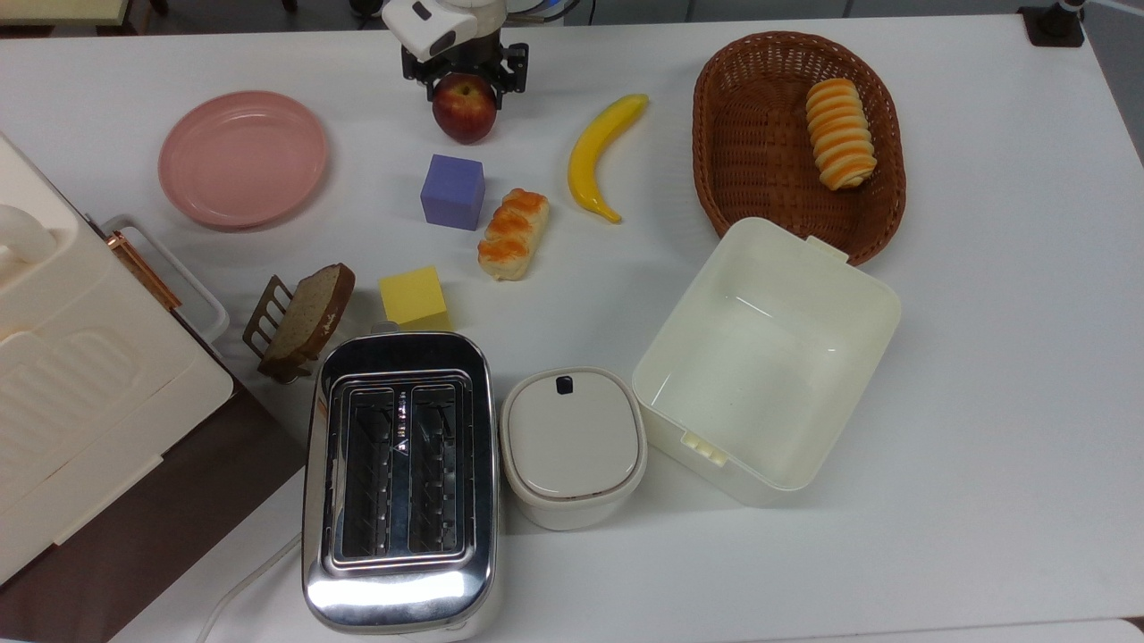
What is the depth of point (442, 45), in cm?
79.9
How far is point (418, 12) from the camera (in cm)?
78.4
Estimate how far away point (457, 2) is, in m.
0.77
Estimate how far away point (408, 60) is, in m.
0.91
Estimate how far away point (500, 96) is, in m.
0.98
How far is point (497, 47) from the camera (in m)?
0.88
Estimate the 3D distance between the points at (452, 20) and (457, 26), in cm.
0.7
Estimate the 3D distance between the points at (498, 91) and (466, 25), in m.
0.17
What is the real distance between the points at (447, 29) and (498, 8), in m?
0.06
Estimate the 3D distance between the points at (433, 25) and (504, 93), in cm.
18.9
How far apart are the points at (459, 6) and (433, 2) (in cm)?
2.9
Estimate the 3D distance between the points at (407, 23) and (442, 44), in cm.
3.9
